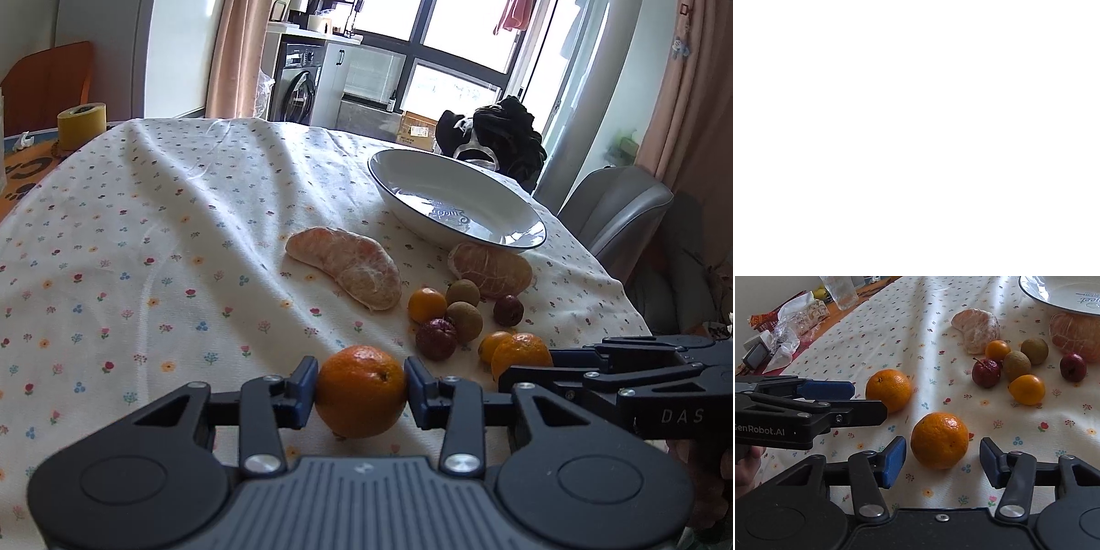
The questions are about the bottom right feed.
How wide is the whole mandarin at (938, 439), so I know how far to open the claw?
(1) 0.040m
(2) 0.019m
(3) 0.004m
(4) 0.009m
1
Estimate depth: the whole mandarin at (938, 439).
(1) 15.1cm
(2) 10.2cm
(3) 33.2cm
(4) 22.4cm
1
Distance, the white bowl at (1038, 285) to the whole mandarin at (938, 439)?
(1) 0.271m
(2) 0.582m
1
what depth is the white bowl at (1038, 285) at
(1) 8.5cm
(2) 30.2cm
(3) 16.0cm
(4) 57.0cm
2
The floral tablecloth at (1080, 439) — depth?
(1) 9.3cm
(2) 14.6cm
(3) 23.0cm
2
